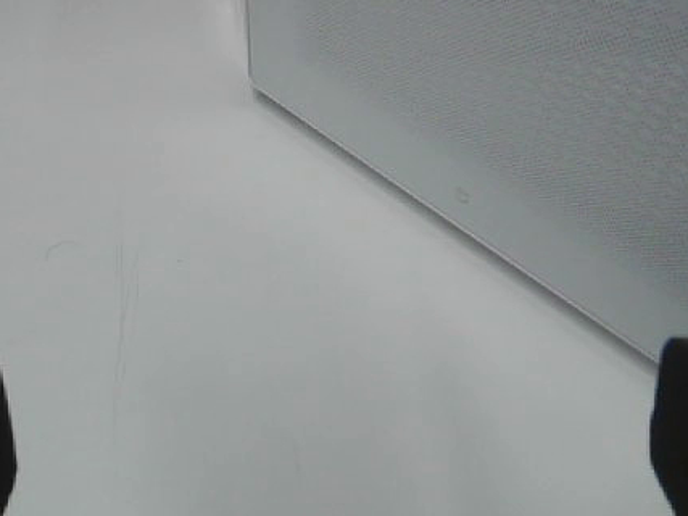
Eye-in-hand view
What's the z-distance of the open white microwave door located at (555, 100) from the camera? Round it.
It's about 35 cm away.
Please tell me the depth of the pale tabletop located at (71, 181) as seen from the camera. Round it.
Looks like 48 cm.
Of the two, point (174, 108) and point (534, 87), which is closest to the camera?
Should be point (534, 87).
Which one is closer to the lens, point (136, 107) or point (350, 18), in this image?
Point (350, 18) sits closer.
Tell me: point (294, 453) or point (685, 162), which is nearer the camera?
Looks like point (685, 162).
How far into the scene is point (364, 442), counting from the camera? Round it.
38 cm from the camera.
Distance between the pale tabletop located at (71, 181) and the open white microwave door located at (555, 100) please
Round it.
Estimated: 29 cm.
